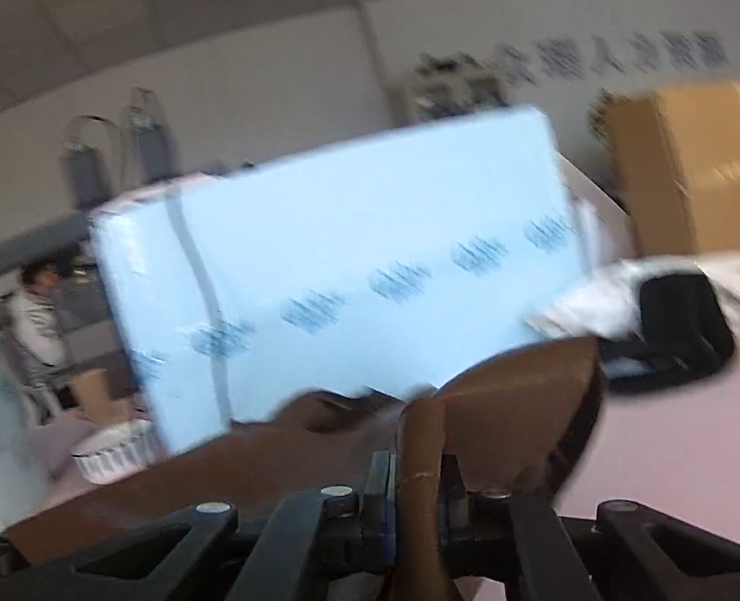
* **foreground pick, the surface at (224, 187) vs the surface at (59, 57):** The surface at (224, 187).
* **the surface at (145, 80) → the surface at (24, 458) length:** 3795 millimetres.
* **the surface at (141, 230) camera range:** 475 millimetres.
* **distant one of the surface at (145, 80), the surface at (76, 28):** The surface at (145, 80).
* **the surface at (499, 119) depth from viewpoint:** 556 millimetres.
